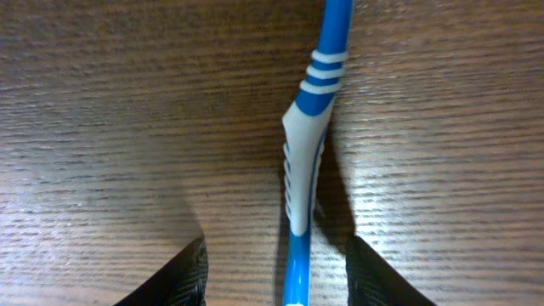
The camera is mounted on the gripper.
1. Depth ordering question: the spot at pixel <503, 159> in front of the spot at pixel <167, 291> relative to the camera? Reply YES or NO.
NO
2. Can you measure the spot at pixel <503, 159> to the spot at pixel <504, 72>?
1.1 inches
3. How far is the spot at pixel <205, 118> from me, looking through this camera?
Its depth is about 3.1 inches.
4. If I'm looking through this camera, how far away is the spot at pixel <465, 145>?
Close to 3.2 inches.
5. In the actual world, the spot at pixel <167, 291> is how far from the spot at pixel <302, 225>?
Estimated: 1.6 inches.
6. Tell me the distance from the viewpoint to the spot at pixel <504, 72>.
That's 2.8 inches.
